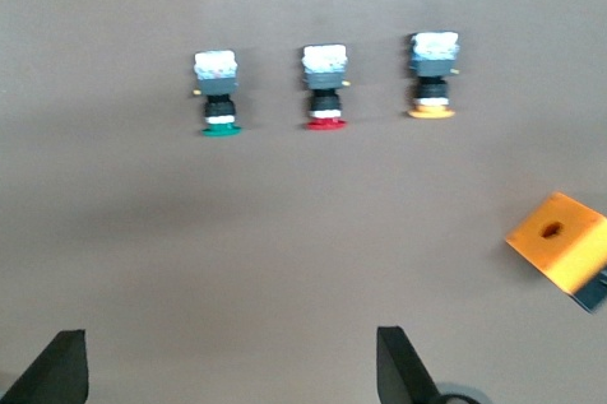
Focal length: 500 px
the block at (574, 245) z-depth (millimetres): 434
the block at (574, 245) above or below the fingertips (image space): above
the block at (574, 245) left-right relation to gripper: right
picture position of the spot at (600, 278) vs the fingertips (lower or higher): higher
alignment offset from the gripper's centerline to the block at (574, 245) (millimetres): 288 to the right; 49 down
